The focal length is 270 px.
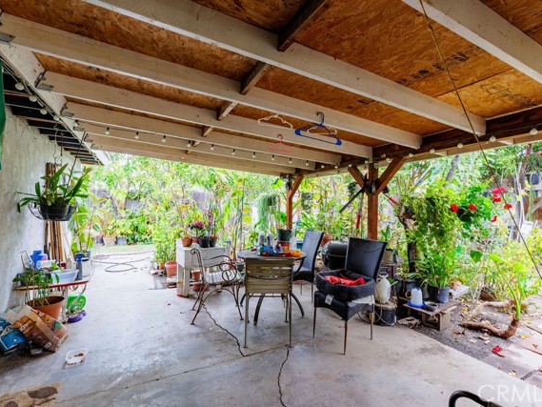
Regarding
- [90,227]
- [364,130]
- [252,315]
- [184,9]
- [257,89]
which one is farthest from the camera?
[90,227]

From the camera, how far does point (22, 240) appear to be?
2988mm

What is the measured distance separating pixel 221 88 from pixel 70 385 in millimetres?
2540

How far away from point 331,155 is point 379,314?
2545 mm

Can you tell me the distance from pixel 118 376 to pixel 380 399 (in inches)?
80.7

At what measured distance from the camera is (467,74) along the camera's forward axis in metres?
1.86

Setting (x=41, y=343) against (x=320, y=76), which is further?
(x=41, y=343)

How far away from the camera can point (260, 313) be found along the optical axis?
358 centimetres

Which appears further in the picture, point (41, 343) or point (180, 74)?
point (41, 343)

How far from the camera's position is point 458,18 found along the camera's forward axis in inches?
46.2

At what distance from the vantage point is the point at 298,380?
2.17m

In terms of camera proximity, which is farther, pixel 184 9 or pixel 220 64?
pixel 220 64

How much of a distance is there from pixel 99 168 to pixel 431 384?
27.6 ft

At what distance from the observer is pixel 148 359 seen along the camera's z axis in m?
2.47

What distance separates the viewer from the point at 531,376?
2313mm

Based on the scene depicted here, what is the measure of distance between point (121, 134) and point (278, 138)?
1.98 metres

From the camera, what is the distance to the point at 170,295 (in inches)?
168

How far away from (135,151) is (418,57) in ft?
13.0

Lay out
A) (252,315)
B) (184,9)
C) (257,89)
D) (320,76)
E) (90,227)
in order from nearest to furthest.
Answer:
1. (184,9)
2. (320,76)
3. (257,89)
4. (252,315)
5. (90,227)

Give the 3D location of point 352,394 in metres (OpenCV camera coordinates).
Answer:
(0.62, 1.44, 2.02)

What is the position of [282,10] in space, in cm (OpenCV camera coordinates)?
(6, -97, 136)

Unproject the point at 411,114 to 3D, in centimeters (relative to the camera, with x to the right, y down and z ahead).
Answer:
(144, -90, 271)

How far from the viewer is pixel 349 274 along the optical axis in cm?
314
